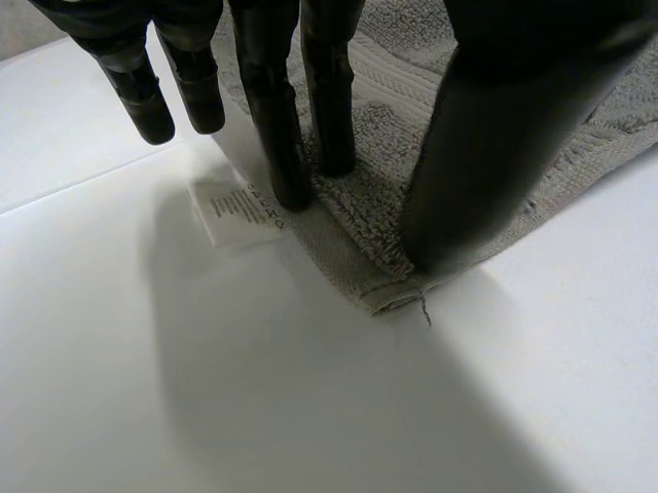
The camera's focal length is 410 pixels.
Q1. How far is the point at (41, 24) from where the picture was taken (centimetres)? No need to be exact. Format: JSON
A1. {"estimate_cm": 59}

